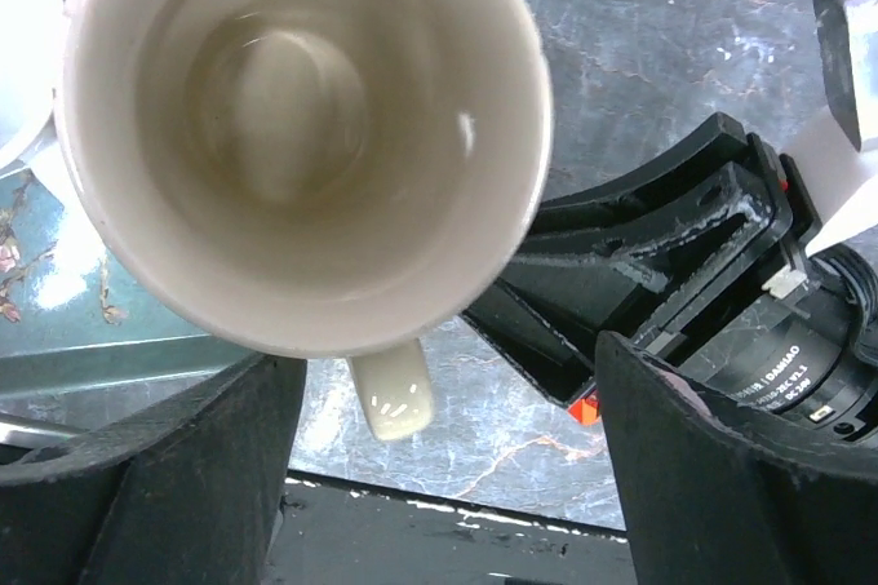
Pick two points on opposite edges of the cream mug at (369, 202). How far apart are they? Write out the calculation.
Real size ≈ 8.7 cm
Endpoints: (81, 202), (537, 202)
Apparent size = 537 - 81 = 456 px
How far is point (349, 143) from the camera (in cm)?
23.6
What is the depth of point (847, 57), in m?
0.138
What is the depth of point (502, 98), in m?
0.124
